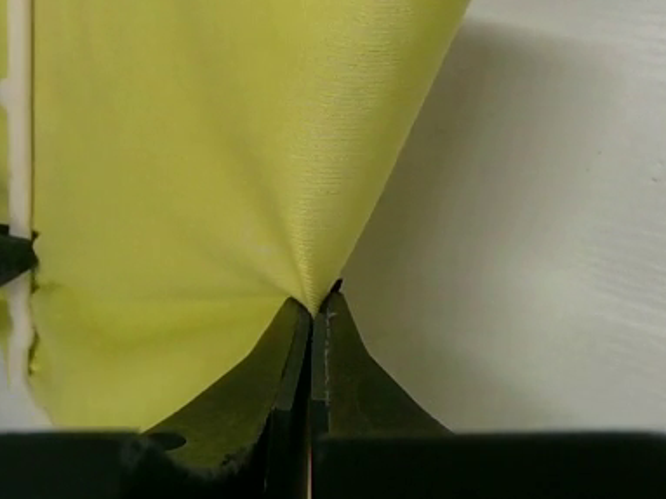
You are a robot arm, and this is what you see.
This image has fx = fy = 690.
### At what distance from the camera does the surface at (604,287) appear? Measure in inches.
About 8.7 in

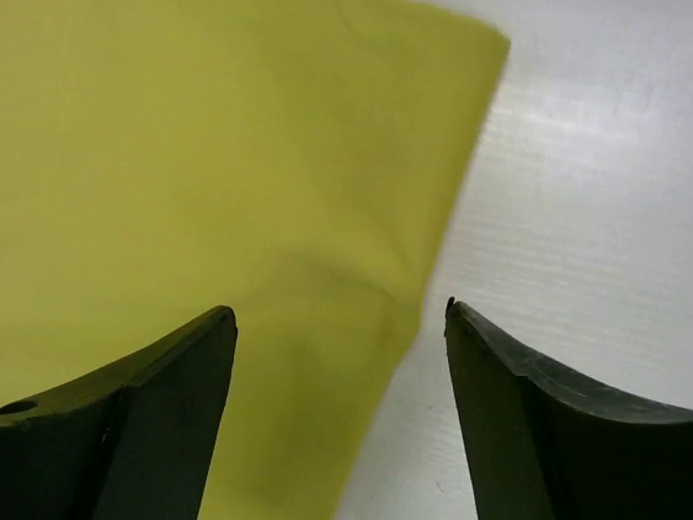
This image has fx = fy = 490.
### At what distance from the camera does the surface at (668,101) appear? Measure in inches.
About 7.3 in

